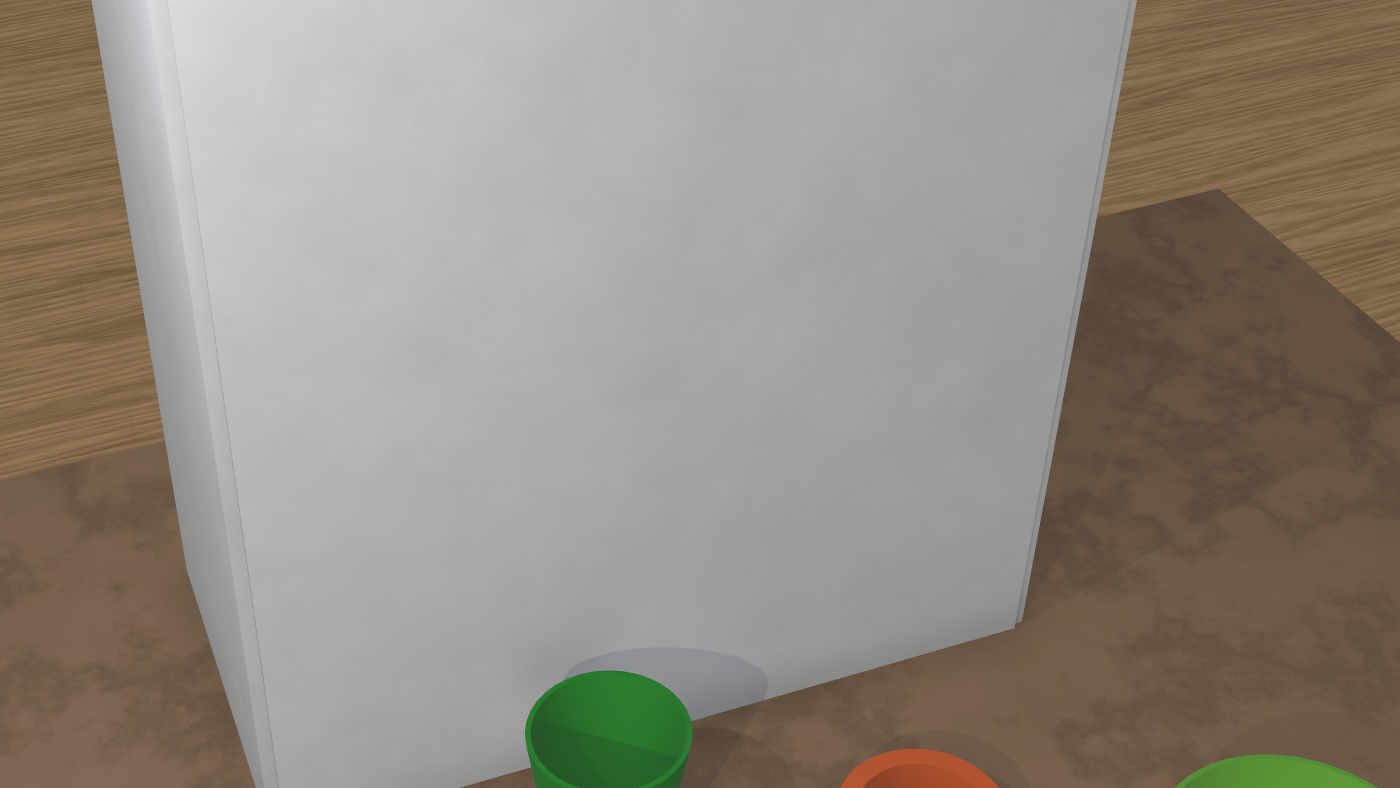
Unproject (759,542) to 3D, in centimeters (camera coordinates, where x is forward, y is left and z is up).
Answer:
(114.0, -3.3, -8.3)

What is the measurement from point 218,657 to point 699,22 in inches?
20.53

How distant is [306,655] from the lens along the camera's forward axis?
1055 mm

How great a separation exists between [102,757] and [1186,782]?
61.5 cm

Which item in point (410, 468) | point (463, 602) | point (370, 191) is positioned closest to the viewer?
point (370, 191)

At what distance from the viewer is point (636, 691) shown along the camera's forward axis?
1107 mm

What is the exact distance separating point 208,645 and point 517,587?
0.865 feet

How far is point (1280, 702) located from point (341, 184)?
2.224 ft

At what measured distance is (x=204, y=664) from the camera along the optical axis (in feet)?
4.045

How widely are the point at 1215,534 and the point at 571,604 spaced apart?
0.484 meters

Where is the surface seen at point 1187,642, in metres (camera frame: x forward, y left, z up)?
(1.277, -0.307, -0.156)

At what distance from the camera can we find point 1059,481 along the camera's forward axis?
4.577 feet

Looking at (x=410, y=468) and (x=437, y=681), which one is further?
(x=437, y=681)

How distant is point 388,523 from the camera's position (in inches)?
40.28

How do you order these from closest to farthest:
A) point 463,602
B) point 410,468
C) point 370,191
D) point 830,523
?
point 370,191
point 410,468
point 463,602
point 830,523

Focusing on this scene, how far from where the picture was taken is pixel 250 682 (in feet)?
3.463

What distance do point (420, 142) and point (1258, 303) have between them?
87.4 centimetres

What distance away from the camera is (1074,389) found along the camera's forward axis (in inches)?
58.15

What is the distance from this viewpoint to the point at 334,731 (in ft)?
3.597

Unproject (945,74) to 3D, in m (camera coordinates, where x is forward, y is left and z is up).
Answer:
(0.992, -0.120, 0.156)

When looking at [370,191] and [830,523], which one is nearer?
[370,191]

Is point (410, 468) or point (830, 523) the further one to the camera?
point (830, 523)

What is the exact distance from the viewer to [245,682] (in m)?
1.072
